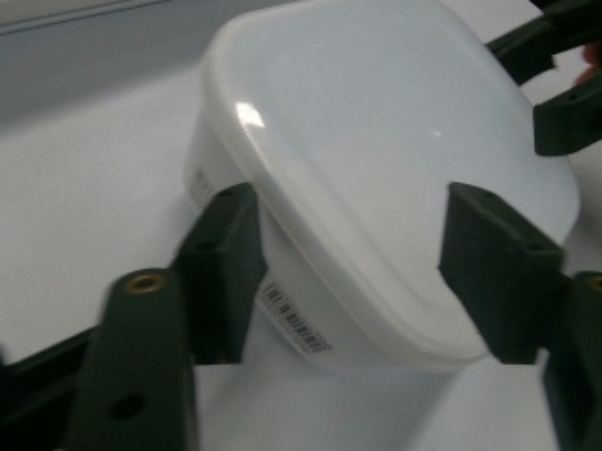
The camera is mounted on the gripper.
Q1. From the camera, how far is the white lidded plastic container at (369, 141)?
A1. About 12.4 cm

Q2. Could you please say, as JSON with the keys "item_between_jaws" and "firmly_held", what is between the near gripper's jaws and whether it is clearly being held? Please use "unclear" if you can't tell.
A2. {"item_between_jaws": "white plastic container", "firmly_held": "unclear"}

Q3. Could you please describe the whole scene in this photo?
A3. A white plastic container with rounded corners and a lid sits on a pale surface, with a barcode label visible on its side. Dark gripper jaws reach in from the lower left and lower right, in front of the container. At the upper right, another dark gripping part and a bit of what looks like a finger can be seen.

Q4. hey which is further back, the spot at (241, 202) or the spot at (211, 149)
A4. The spot at (211, 149)

Q5. Please tell me the depth of the spot at (465, 218) as seen from the camera.
A5. About 8.9 cm

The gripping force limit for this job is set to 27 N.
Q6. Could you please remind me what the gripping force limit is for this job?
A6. 27 N

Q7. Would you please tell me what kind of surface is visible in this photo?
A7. It is a plain, smooth surface in a pale grey or white colour.

